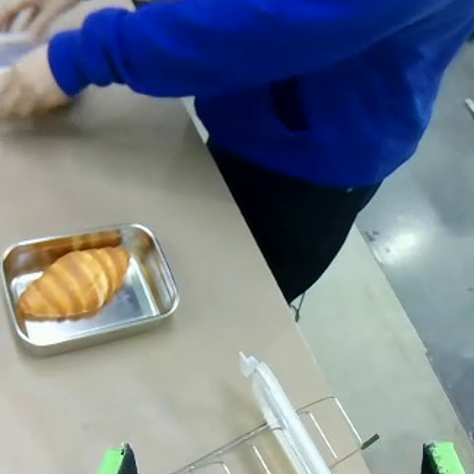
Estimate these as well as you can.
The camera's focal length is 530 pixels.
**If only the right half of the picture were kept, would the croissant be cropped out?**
yes

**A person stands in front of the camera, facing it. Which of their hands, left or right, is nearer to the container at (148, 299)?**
right

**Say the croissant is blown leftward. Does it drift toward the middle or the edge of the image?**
the edge

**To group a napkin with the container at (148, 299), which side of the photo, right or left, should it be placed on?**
left

